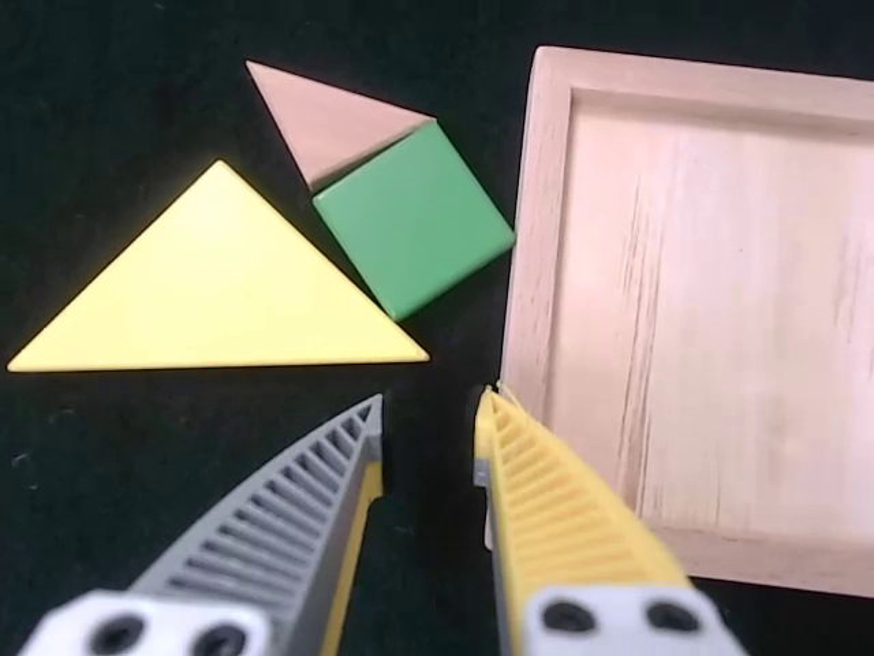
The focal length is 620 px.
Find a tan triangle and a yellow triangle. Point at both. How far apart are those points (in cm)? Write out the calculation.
Tan triangle: at (332, 126), depth ≈ 16.3 cm
Yellow triangle: at (220, 286), depth ≈ 15.8 cm
Gap in the image plane ≈ 5.1 cm
Depth gap = 16.3 - 15.8 = 0.5 cm
Distance = sqrt(gap in the image plane^2 + depth gap^2) = sqrt(5.1^2 + 0.5^2) = 5.1 cm
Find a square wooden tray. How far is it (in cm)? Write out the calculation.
Pixel: (690, 340)
Opposite edges: (680, 557), (727, 68)
Span in pixels = sqrt((727 - 680)^2 + (557 - 68)^2) = 491 px
Physical span ≈ 12.6 cm
Depth = focal length * physical span / span in pixels = 620 * 12.6 / 491 = 15.9 cm
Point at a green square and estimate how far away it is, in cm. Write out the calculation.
Pixel: (411, 217)
Opposite edges: (373, 158), (455, 281)
Span in pixels = sqrt((455 - 373)^2 + (281 - 158)^2) = 148 px
Physical span ≈ 3.8 cm
Depth = focal length * physical span / span in pixels = 620 * 3.8 / 148 = 15.9 cm
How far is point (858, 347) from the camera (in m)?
0.156
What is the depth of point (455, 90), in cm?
16.7
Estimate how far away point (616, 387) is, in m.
0.155
